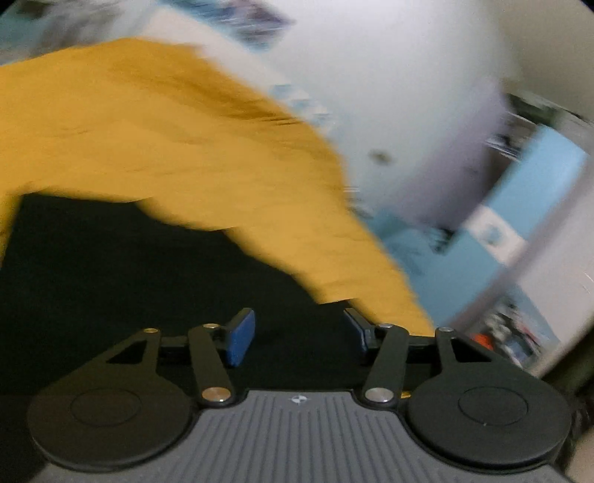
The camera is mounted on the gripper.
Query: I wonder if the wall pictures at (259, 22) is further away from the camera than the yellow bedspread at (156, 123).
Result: Yes.
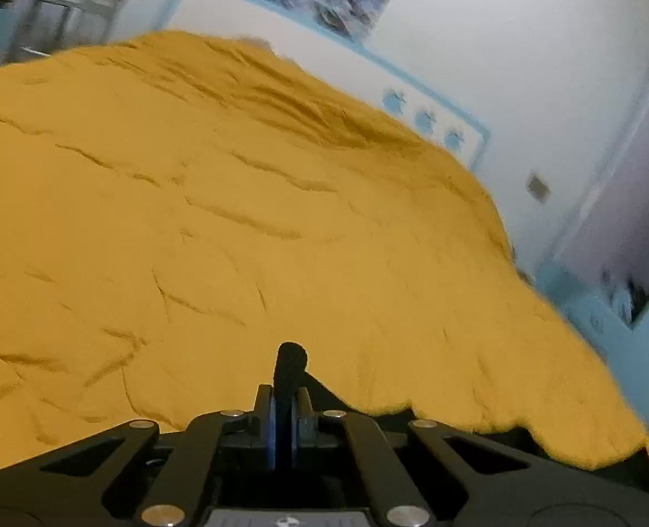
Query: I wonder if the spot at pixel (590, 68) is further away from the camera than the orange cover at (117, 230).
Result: Yes.
